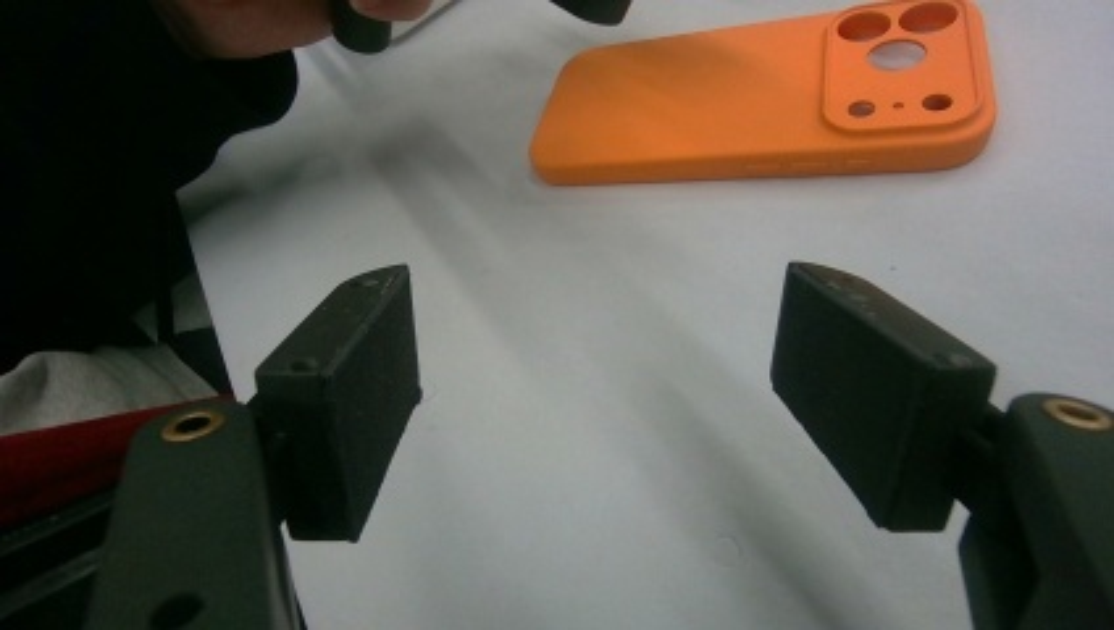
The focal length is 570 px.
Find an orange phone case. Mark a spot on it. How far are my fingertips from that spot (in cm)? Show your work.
Where the fingertips would meet: at (601, 348), depth ≈ 11.2 cm
Orange phone case: at (844, 93), depth ≈ 18.3 cm
Ahead = object depth - fingertip depth = 18.3 - 11.2 = 7.1 cm
Right of the fingertips ≈ 8.4 cm
Down from the fingertips ≈ -7.8 cm
Total distance = √(ahead² + right² + down²) = √(7.1² + 8.4² + (-7.8)²) = 13.5 cm
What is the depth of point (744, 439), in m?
0.15
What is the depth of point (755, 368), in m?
0.16
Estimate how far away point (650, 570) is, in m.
0.14
